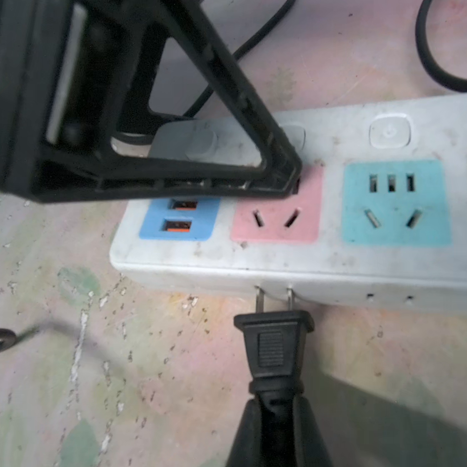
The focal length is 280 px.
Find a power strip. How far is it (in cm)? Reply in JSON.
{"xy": [404, 237], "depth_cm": 9.4}
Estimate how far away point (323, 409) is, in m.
0.102
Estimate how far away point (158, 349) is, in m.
0.127
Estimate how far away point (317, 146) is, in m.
0.116
